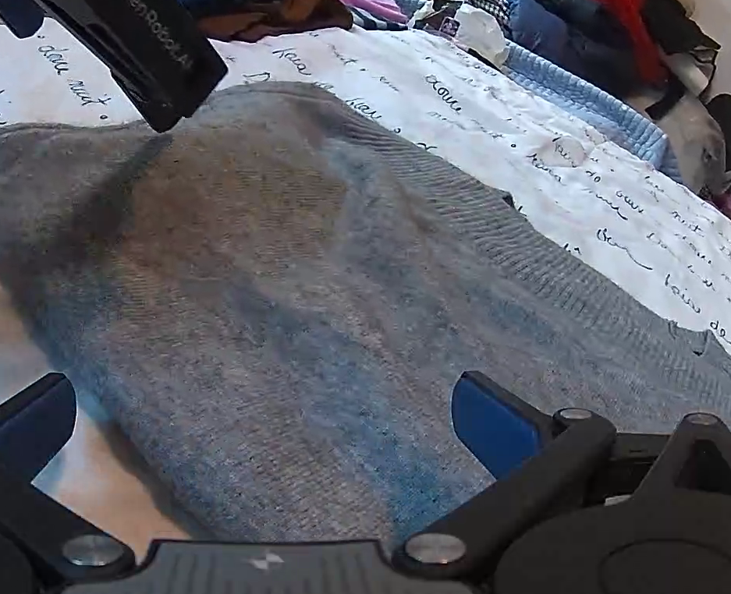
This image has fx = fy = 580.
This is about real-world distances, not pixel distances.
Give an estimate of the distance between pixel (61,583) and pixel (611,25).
1.897 m
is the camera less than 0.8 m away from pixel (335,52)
yes
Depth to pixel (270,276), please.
0.213 m
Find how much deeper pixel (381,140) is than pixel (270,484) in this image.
0.209 m
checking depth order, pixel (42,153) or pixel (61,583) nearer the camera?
pixel (61,583)
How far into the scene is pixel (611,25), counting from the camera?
1.547 m
